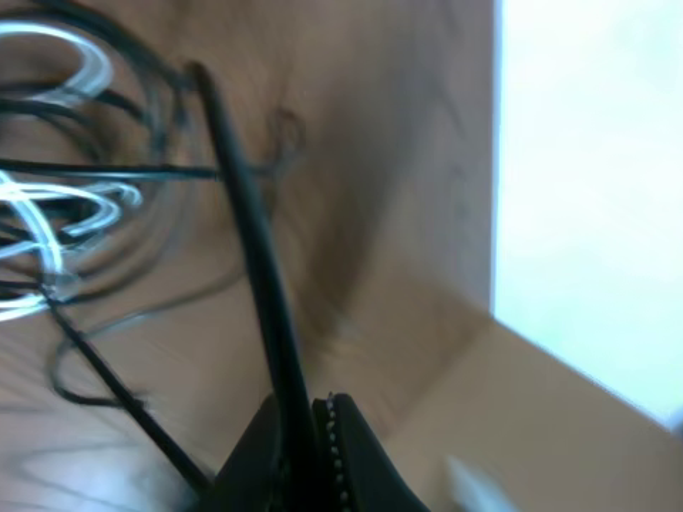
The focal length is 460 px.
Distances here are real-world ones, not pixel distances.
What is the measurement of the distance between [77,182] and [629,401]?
97.1cm

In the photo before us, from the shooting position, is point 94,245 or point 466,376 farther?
point 466,376

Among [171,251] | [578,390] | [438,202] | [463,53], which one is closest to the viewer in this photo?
[171,251]

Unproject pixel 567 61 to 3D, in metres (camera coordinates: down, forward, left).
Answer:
(-0.187, 0.458, -0.216)

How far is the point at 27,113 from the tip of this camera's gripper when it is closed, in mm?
221

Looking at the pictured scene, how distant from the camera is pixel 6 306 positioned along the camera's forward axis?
0.851 feet

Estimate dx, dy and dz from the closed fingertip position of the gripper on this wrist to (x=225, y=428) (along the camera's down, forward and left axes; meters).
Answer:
(0.158, 0.408, 0.121)

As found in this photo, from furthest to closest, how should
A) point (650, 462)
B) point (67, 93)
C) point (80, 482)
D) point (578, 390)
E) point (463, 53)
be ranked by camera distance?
point (578, 390), point (650, 462), point (463, 53), point (80, 482), point (67, 93)

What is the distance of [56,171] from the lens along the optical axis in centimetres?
24.3

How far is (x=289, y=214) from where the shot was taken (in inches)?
15.69

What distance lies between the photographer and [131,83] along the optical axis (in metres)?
0.25

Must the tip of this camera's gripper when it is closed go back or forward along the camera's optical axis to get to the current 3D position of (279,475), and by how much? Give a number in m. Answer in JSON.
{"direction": "back", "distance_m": 0.024}

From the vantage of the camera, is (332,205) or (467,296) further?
(467,296)

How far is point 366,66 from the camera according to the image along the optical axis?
0.37 metres

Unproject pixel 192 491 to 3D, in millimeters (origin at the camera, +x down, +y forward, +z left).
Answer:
(273, 522, 173)

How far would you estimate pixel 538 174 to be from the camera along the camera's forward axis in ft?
1.98

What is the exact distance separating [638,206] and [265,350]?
438 millimetres

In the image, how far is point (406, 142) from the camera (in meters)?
0.47

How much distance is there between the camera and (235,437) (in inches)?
20.77

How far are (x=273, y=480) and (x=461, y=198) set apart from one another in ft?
1.94

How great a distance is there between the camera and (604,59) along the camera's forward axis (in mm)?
431

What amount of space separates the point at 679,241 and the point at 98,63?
0.59 metres

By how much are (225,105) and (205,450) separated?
0.38m

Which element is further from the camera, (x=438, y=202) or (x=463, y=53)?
(x=438, y=202)

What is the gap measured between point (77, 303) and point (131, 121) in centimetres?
12.6

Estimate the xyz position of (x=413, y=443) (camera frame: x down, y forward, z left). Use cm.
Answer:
(37.3, 93.1, -14.2)

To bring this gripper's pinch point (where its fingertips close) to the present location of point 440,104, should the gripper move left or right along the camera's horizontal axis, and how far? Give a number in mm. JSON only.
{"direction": "right", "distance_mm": 107}
